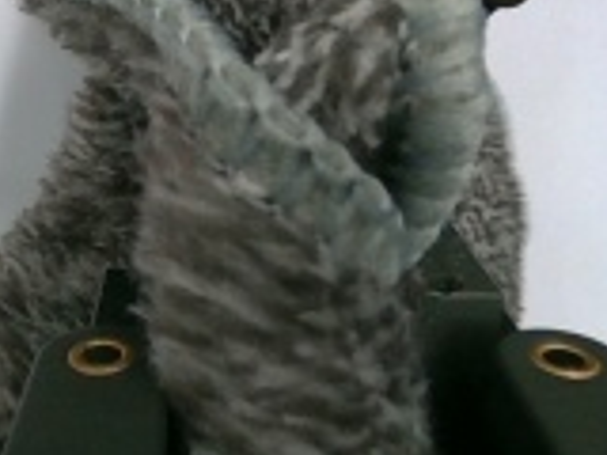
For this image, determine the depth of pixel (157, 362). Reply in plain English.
0.074 meters, roughly.

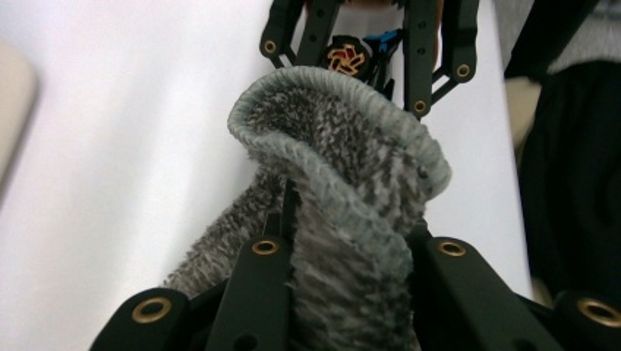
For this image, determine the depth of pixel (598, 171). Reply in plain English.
0.246 meters, roughly.

